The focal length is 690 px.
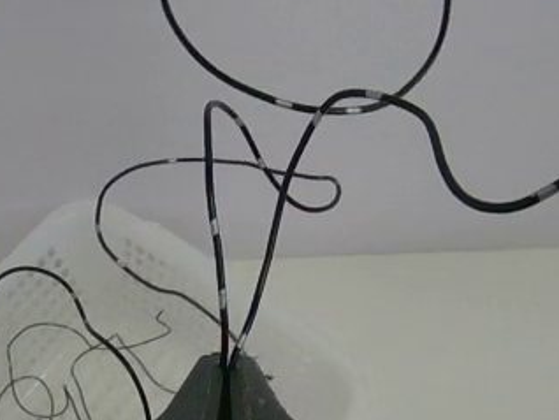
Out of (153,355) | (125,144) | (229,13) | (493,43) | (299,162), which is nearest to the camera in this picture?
(229,13)

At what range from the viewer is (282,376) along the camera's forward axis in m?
0.501

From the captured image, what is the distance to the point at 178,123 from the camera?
435 mm

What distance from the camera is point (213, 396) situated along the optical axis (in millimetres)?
112

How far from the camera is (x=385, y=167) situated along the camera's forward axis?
19.68 inches

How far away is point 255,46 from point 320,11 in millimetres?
40

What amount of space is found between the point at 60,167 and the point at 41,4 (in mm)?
152

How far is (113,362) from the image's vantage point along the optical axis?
0.535m

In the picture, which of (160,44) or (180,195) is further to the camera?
(180,195)

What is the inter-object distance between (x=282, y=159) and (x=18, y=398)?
0.277m

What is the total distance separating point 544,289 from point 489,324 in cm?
6.4

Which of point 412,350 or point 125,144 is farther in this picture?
point 412,350

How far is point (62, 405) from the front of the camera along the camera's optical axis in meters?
0.514

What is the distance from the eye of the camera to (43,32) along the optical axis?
1.162 ft

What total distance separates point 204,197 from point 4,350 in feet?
0.632

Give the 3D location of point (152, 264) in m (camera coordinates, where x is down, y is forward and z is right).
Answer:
(0.042, 0.513, -0.100)

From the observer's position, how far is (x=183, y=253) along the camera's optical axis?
1.595ft

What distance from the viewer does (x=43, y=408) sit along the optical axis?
1.678 feet

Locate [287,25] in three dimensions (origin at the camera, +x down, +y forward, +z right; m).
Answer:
(-0.094, 0.368, 0.002)

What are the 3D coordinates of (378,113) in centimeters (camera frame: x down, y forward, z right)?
(-5.9, 44.3, 5.9)

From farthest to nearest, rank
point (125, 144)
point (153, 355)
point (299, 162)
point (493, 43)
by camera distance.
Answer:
1. point (153, 355)
2. point (299, 162)
3. point (125, 144)
4. point (493, 43)

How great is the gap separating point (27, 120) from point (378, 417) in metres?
0.345

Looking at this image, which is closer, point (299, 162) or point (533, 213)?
point (299, 162)
